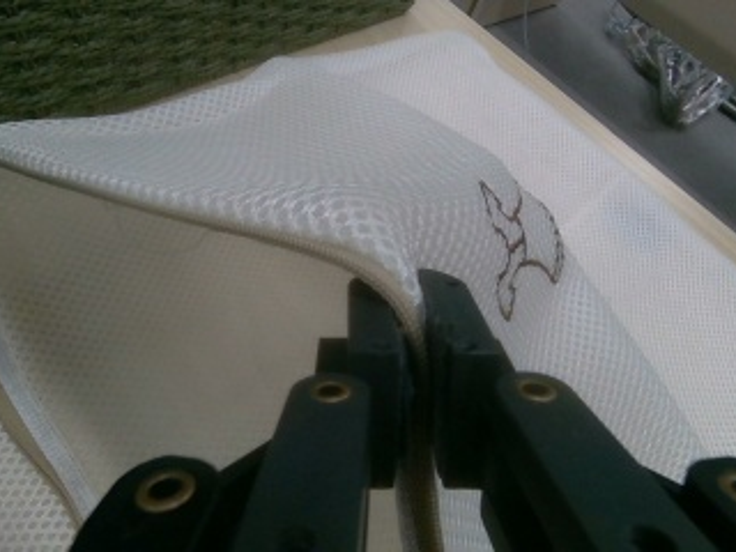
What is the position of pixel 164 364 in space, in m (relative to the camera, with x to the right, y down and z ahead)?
(-0.085, 0.037, 0.206)

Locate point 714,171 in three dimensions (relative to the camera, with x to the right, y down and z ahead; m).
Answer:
(1.297, -0.392, 1.894)

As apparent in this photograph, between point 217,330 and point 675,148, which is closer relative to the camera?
point 217,330

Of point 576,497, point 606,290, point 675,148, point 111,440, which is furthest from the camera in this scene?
point 675,148

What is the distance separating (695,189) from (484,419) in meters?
2.11

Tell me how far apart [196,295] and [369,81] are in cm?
20.7

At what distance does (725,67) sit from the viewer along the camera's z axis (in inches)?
58.17

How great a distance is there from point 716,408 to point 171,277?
30.0 centimetres

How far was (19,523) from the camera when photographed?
0.16m

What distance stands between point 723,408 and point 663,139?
1.96m

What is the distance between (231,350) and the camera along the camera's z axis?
217 mm

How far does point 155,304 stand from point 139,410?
0.04m

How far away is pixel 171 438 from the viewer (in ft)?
0.64

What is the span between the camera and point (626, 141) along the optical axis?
1852mm

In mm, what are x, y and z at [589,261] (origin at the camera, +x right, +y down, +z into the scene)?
(139, -9, 317)

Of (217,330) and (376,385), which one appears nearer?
(376,385)

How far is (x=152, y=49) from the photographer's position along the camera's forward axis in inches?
10.65

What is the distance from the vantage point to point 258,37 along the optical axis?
31.8cm

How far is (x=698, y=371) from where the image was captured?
295mm

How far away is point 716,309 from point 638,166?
0.404 feet

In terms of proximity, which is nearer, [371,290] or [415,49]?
[371,290]

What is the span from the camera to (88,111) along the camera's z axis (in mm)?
266

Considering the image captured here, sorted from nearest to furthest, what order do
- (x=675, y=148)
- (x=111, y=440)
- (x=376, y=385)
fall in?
1. (x=376, y=385)
2. (x=111, y=440)
3. (x=675, y=148)
